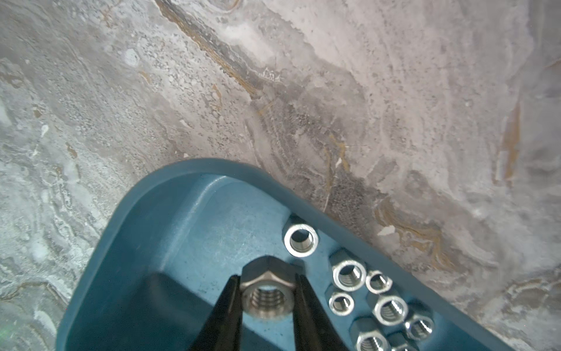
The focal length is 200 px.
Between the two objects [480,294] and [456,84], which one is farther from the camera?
[480,294]

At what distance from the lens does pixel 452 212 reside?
14.2 centimetres

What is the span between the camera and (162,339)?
5.32 inches

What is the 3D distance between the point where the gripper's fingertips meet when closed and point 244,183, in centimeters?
6.7

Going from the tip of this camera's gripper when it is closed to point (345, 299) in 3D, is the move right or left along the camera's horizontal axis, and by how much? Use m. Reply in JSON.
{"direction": "right", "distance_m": 0.060}

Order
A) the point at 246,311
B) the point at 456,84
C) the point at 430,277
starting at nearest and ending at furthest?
the point at 246,311
the point at 456,84
the point at 430,277

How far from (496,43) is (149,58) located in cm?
22.4

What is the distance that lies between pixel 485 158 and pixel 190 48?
0.698ft

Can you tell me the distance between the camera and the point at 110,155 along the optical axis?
5.78 inches

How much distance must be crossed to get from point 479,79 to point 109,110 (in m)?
0.252

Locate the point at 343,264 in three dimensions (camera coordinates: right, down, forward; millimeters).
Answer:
(53, 61, 139)

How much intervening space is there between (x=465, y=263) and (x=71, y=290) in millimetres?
322

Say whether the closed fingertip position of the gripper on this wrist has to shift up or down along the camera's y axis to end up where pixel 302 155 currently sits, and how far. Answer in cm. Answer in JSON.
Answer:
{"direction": "up", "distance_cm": 6.3}

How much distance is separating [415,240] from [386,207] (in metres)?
0.034

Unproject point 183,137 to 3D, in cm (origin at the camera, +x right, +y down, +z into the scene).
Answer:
(-6.2, -2.4, 14.2)

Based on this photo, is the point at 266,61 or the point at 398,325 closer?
the point at 266,61

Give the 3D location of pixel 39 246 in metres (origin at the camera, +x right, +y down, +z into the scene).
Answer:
(-0.191, 0.057, 0.163)

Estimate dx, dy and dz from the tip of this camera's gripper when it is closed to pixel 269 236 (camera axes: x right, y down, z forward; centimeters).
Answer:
(-0.1, -0.6, 5.5)

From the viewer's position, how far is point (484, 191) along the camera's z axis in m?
0.138

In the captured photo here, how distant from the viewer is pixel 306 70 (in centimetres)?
13.0

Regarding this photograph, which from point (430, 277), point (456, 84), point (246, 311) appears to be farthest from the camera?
point (430, 277)

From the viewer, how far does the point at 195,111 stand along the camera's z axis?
0.138 meters

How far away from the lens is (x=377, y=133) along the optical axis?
135 millimetres

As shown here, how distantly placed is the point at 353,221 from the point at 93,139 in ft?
0.662

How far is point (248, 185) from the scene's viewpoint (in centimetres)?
14.2

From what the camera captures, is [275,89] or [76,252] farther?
[76,252]

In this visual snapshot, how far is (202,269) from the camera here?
158 millimetres
